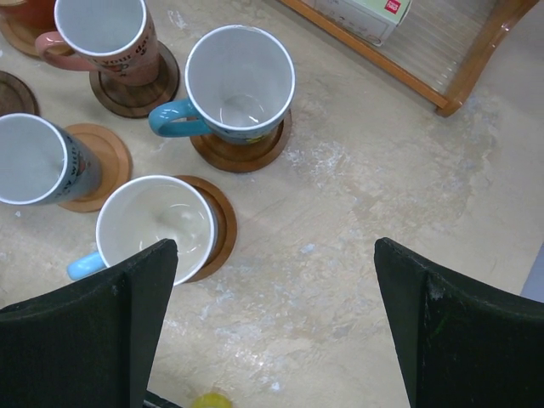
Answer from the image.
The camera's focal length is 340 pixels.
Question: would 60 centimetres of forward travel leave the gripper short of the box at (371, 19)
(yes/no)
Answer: No

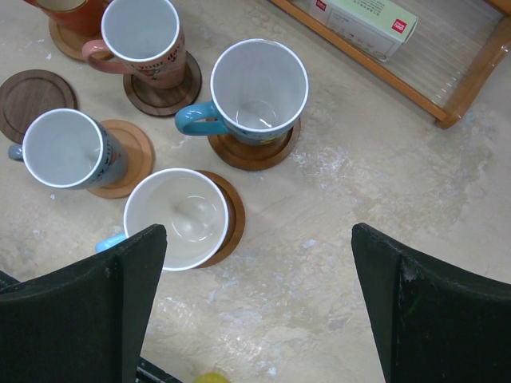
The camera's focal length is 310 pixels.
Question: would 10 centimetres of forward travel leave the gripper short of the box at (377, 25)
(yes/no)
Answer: Yes

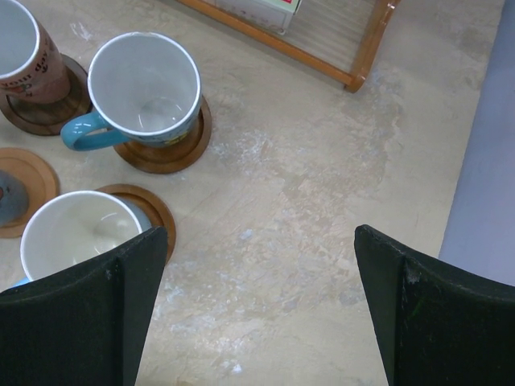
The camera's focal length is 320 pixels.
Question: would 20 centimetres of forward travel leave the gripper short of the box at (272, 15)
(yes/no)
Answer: Yes

